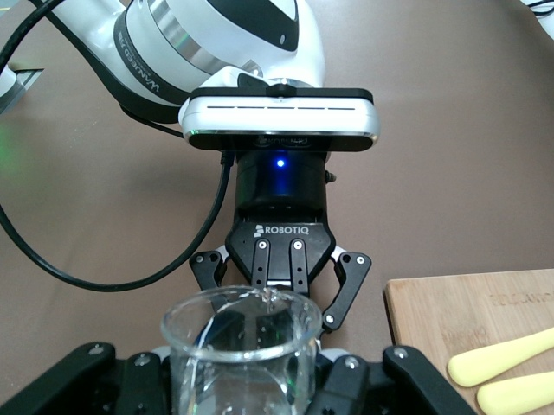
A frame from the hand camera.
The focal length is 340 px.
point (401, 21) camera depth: 0.63 meters
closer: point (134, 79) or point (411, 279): point (134, 79)
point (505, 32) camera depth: 0.57 meters
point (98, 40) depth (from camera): 0.25 meters
